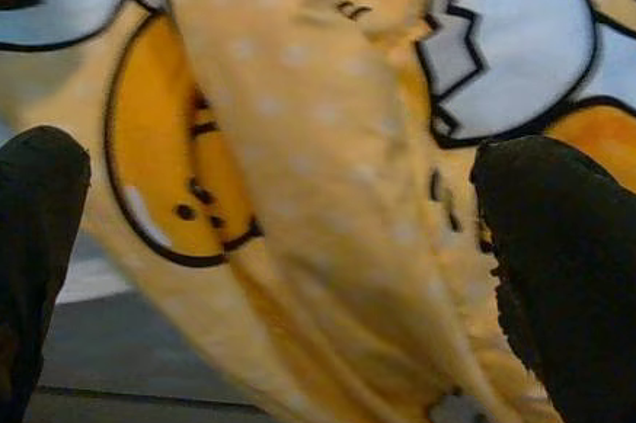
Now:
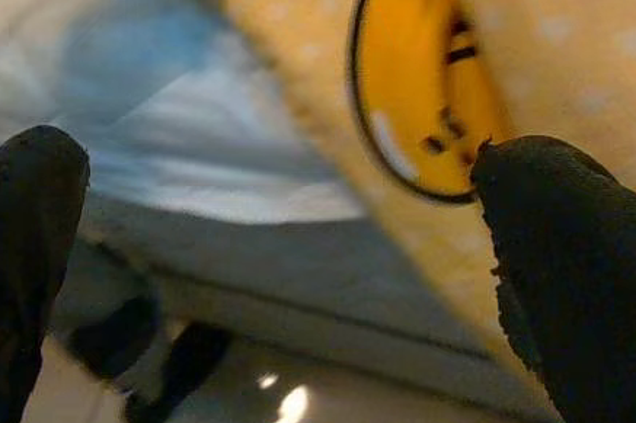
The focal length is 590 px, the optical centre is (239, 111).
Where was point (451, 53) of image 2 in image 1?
[195, 128]
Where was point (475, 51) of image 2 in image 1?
[214, 126]
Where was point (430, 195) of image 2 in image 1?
[185, 260]
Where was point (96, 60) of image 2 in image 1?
out of view
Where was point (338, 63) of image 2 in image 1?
[93, 141]
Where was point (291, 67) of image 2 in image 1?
hidden
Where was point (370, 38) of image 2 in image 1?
[122, 117]
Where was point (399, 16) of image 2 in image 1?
[148, 96]
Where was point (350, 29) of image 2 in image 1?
[103, 109]
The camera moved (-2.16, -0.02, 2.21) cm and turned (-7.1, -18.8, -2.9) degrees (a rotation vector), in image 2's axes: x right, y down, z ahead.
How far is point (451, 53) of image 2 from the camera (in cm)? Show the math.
In image 1: (195, 128)
Lens distortion: small
With the camera's turn undone = (195, 128) rotated by (7.1, 18.8, 2.9) degrees = (393, 56)
Disparity in x = 393 - 451 = -58 px
Pixels from centre = 393 - 239 = 154 px
Depth = (focal length * move right - pixels from centre * move ahead) / disparity = (590 * (-2.16) - 154 * 2.21) / (-58) = (-1274.4 - 340.34) / (-58) = -1614.74 / (-58) = 27.8 cm
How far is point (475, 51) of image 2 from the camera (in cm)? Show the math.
In image 1: (214, 126)
Lens distortion: small
With the camera's turn undone = (214, 126) rotated by (7.1, 18.8, 2.9) degrees = (414, 55)
Disparity in x = 414 - 475 = -61 px
Pixels from centre = 414 - 239 = 175 px
Depth = (focal length * move right - pixels from centre * move ahead) / disparity = (590 * (-2.16) - 175 * 2.21) / (-61) = (-1274.4 - 386.75) / (-61) = -1661.15 / (-61) = 27.2 cm
